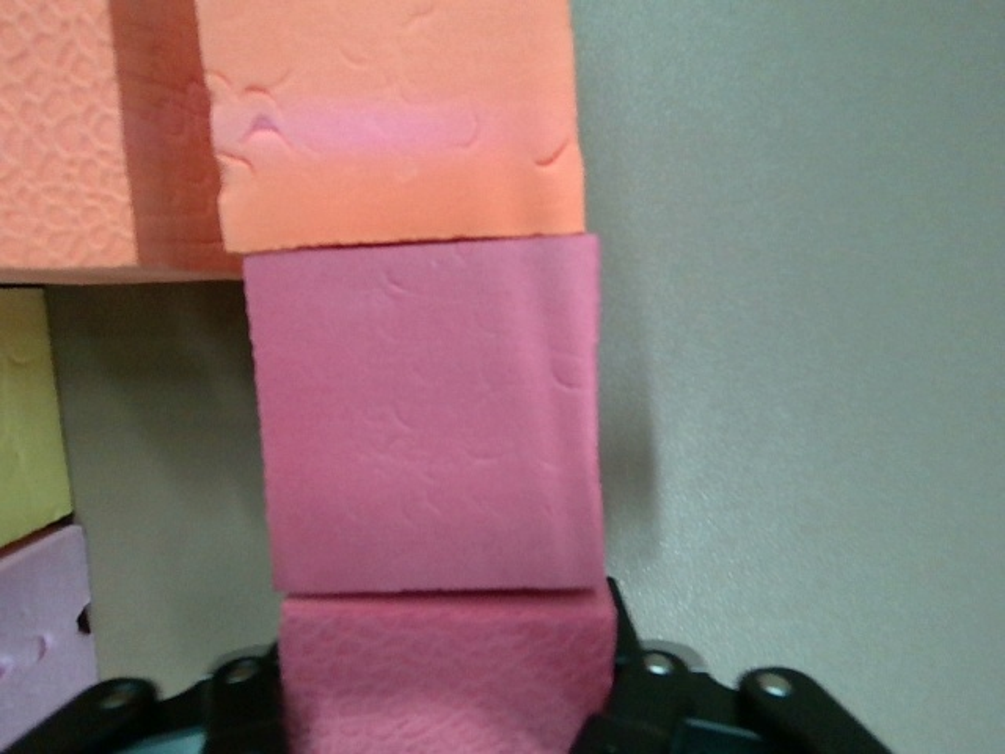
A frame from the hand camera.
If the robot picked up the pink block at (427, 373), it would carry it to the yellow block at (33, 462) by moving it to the left in the frame.
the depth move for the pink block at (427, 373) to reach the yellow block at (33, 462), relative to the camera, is farther
